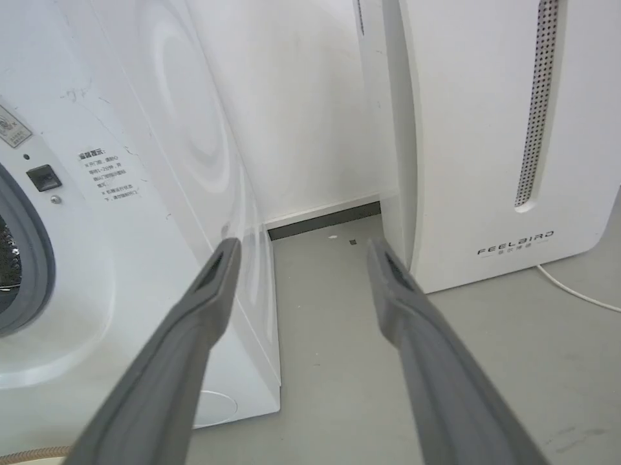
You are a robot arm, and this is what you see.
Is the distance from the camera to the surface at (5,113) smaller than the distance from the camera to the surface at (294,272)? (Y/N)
Y
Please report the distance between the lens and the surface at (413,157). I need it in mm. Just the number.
510
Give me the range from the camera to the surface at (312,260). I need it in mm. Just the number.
851
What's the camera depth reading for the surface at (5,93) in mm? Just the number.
217
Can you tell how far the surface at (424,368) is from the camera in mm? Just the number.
72
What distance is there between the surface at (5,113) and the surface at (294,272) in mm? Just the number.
656
